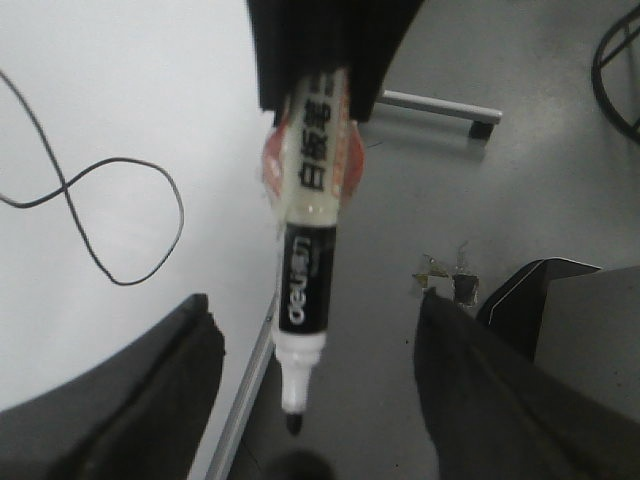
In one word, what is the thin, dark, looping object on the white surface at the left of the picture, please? Cable
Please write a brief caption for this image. Gripper holding a marker above the floor
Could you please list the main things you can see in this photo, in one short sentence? A whiteboard marker held by a black gripper, a white surface with a thin cable lying on it, metal bars and a grey floor.
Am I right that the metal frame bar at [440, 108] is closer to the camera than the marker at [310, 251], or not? no
